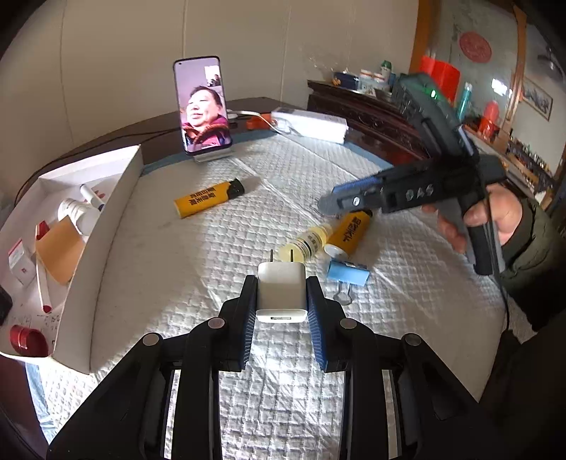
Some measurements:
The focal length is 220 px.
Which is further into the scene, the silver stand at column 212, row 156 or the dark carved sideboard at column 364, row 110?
dark carved sideboard
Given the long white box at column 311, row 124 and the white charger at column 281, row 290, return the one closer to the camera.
white charger
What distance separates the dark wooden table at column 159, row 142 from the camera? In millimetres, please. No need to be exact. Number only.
354
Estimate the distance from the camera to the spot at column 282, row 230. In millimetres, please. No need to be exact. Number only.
207
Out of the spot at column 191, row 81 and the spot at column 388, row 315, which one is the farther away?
spot at column 191, row 81
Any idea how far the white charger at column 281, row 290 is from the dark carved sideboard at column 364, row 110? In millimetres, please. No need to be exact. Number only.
776
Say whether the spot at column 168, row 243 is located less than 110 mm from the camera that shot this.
no
